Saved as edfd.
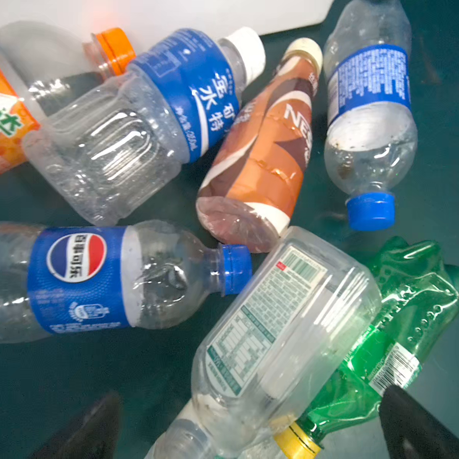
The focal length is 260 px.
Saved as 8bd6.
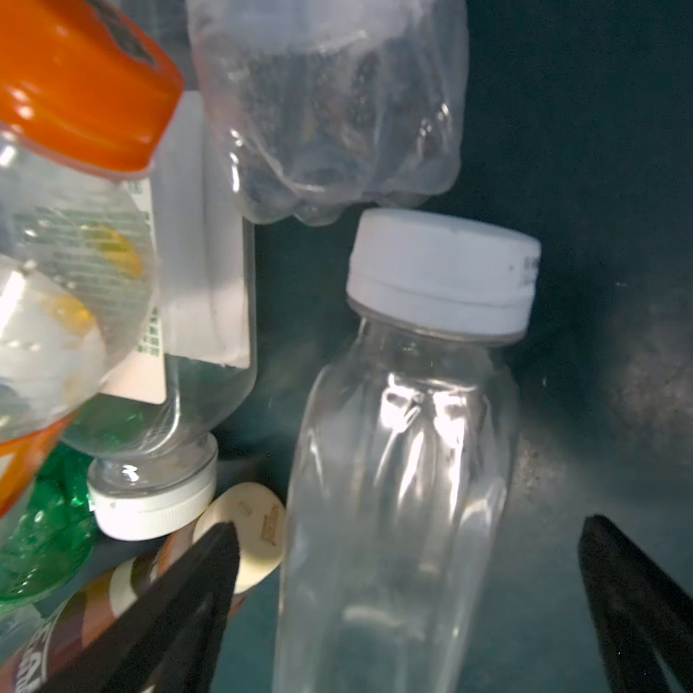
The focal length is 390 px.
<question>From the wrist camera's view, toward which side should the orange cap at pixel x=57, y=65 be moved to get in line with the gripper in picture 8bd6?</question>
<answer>Right.</answer>
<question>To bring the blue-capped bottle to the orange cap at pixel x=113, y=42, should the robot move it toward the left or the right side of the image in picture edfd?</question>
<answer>Right.</answer>
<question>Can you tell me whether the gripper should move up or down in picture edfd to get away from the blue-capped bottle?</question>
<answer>Down.</answer>
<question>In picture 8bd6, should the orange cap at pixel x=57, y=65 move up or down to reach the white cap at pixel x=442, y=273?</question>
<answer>Down.</answer>
